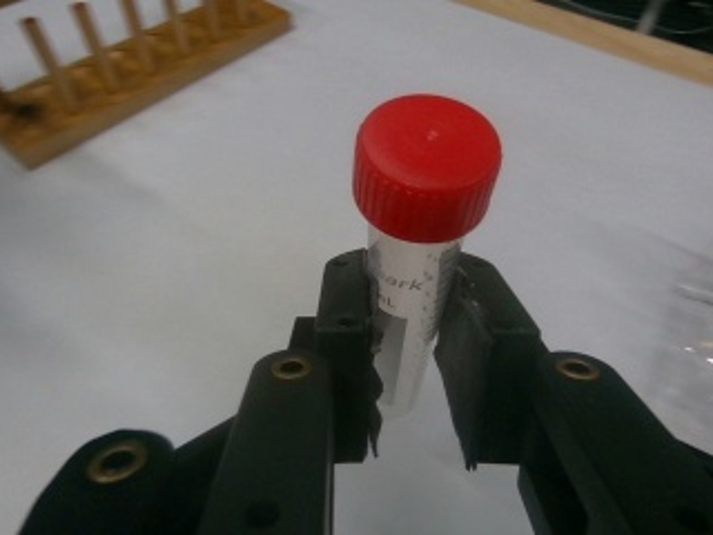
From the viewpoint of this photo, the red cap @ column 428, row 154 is 0.066 metres away.
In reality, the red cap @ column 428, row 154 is 0.020 metres wide.
